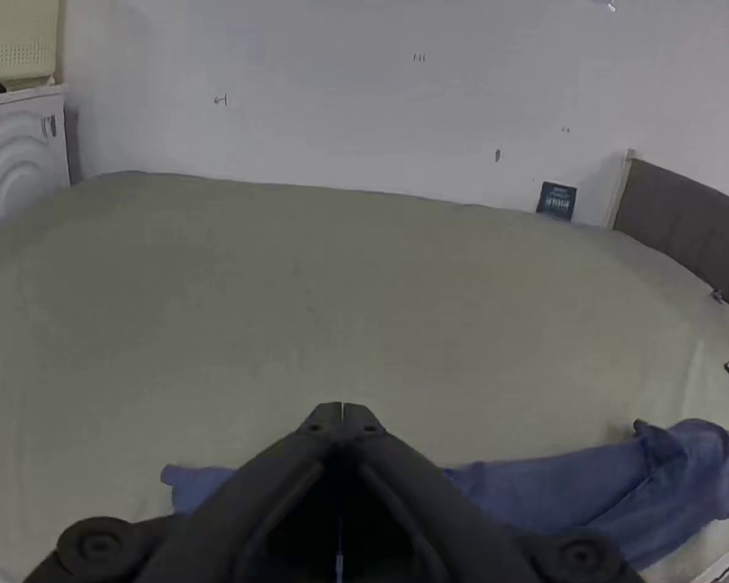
Query: I want the depth gap: how far behind the point at (612, 418) is the point at (336, 128)? (Unit: cm)
Result: 69.0
Query: What distance is there between the point at (548, 99) and the point at (318, 156)? (Unit: cm)
Result: 86.0
Query: Tell me how far it is between the point at (268, 278) and the point at (514, 169). (Unit: cm)
Result: 102.6
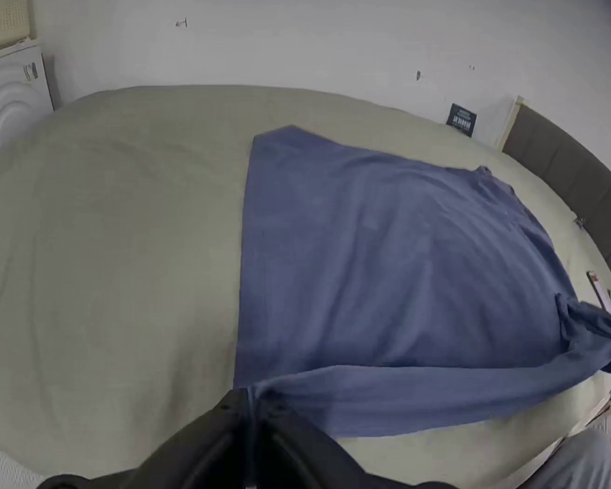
Query: I want the depth gap: how far behind the point at (128, 403) is the point at (434, 138)? (Unit: cm)
Result: 62.6
Query: What distance is there between the point at (181, 171) and the point at (128, 403)? (Unit: cm)
Result: 27.8
Query: Tell me how far it is between the point at (434, 138) and the point at (94, 86). (Unit: cm)
Result: 133.4
